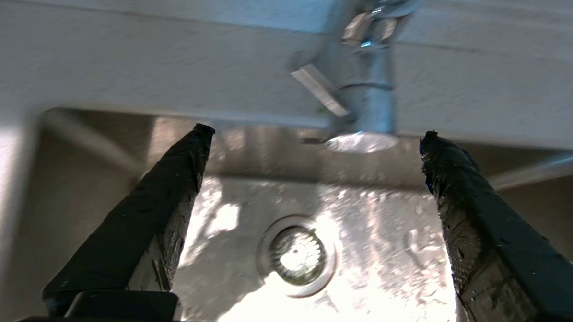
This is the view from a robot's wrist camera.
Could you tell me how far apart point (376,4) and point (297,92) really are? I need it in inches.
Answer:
Somewhere around 4.4 inches.
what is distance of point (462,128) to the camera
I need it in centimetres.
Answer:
It's roughly 29.4 centimetres from the lens.
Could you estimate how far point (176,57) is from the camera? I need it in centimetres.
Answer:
Roughly 27.8 centimetres from the viewpoint.
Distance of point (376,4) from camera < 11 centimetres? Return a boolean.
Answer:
false
